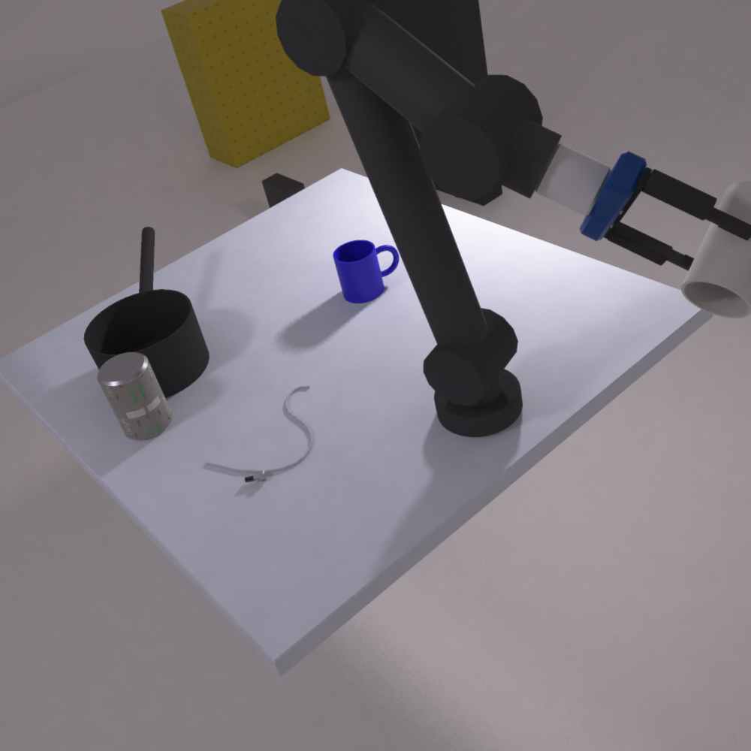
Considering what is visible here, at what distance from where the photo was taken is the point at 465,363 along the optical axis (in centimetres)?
109.9

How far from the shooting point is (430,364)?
1136mm

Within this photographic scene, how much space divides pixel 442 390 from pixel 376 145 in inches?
12.97

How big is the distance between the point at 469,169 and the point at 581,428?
1587 mm

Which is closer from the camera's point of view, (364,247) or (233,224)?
(364,247)

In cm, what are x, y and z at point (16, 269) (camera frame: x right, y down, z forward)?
(-147.4, -43.3, 371.4)

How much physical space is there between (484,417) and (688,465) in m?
1.21

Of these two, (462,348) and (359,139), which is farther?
(462,348)

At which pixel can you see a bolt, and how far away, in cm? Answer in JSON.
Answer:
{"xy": [256, 477], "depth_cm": 118.5}

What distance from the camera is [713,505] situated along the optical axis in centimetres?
207.4

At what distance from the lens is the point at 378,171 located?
1.00 m

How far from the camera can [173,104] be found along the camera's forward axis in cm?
488.2

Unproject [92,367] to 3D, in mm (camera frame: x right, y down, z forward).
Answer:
(-463, -13, 1481)

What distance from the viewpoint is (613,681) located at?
1.79 m

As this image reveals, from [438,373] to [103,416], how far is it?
0.55m

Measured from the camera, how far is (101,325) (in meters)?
1.43

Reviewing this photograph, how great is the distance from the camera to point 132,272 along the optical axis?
350.0 centimetres

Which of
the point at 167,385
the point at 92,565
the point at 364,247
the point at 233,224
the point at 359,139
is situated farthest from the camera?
the point at 233,224
